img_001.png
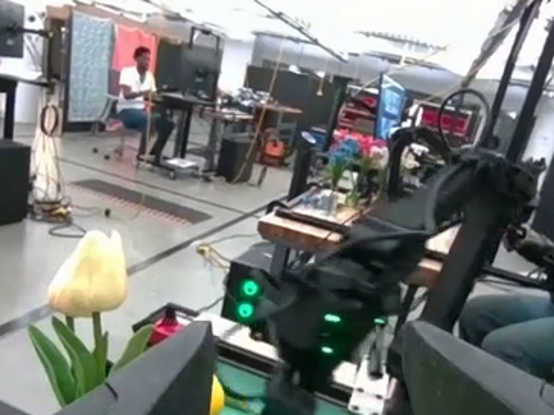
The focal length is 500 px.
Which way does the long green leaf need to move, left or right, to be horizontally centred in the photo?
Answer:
Right
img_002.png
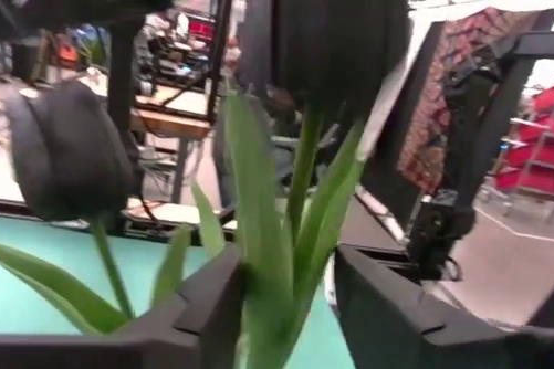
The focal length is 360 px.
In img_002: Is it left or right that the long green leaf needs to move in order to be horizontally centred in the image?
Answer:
Right
